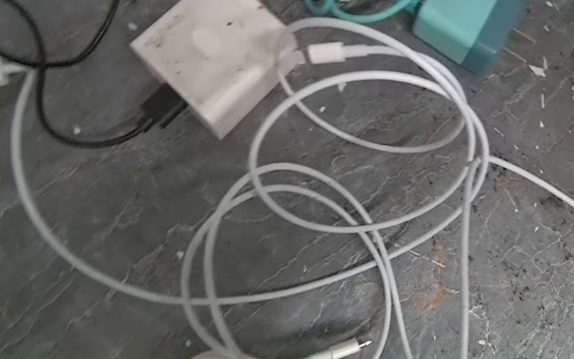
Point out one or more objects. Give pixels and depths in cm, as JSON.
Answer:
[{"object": "white cube charger", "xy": [213, 49], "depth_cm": 22.9}]

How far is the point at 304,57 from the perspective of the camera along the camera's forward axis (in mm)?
257

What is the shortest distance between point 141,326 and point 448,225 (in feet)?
0.494

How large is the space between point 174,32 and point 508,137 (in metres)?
0.175

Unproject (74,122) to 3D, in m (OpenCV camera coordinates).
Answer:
(-0.102, -0.028, 0.262)

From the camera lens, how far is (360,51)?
0.248 m

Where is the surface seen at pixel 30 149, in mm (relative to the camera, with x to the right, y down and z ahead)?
(-121, -15, 261)

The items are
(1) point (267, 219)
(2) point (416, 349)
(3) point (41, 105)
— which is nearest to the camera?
(2) point (416, 349)

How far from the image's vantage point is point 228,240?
24.2cm

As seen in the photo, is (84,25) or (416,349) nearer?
(416,349)

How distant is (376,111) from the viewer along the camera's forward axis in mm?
248

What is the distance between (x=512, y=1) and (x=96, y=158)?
0.223 meters

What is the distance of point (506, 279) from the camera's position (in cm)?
22.3

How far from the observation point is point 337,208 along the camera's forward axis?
229 millimetres

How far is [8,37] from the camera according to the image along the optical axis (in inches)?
10.83

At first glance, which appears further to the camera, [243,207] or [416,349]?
[243,207]

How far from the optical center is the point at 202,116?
0.225 meters

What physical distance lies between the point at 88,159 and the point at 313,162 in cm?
11.0
